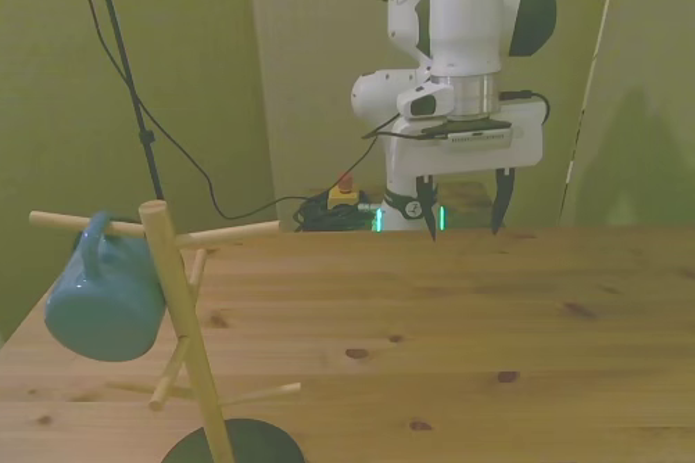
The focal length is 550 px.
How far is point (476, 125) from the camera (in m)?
0.677
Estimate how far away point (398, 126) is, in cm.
69.3
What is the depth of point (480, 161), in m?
0.711
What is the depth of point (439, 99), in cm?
65.9
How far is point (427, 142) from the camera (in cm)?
70.3
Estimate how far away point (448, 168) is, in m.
0.716
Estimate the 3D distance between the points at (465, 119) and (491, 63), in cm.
7.0
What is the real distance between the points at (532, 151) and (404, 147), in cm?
16.6
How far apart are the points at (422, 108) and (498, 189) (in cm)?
16.0
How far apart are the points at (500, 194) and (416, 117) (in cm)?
16.5
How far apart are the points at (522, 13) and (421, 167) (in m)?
0.224
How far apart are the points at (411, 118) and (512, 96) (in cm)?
13.4
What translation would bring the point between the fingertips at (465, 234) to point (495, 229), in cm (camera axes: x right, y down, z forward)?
3.9, -0.7, -1.6
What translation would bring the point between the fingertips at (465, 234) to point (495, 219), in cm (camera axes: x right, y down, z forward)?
3.7, -2.0, -2.2
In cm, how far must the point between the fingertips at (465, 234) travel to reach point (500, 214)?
5.6
